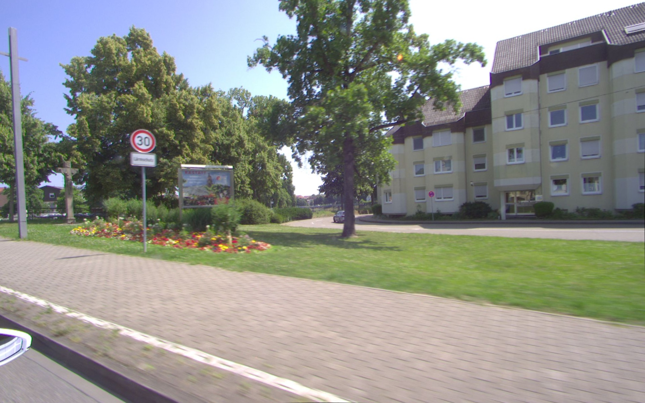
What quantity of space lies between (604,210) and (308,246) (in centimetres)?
2588

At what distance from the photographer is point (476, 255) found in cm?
1001

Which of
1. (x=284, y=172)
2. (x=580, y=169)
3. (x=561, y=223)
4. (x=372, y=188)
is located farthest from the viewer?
(x=372, y=188)

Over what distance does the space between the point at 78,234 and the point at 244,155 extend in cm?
2269

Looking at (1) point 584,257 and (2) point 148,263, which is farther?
(1) point 584,257

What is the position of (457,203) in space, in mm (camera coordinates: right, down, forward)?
(13312, -441, 32739)

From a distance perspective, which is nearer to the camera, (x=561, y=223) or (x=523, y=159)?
(x=561, y=223)

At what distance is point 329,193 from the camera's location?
62041 millimetres

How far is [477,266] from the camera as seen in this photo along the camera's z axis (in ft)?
26.8

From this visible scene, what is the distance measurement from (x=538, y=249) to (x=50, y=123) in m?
30.4

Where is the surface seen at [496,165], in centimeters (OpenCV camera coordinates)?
(1498, -349, 2846)

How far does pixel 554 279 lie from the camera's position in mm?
6384

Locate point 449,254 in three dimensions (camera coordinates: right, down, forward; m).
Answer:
(3.99, 1.41, 10.36)

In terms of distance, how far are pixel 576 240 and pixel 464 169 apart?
18.9m

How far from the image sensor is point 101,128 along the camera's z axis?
80.0 ft

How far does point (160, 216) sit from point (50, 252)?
7.79 m

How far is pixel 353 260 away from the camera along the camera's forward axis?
866 cm

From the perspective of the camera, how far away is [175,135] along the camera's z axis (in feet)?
88.2

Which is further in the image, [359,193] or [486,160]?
[359,193]

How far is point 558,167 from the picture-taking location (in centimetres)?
2684

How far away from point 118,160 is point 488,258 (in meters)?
25.6

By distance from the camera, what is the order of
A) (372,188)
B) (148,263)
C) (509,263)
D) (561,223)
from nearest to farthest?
1. (148,263)
2. (509,263)
3. (561,223)
4. (372,188)

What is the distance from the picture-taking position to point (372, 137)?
17293mm
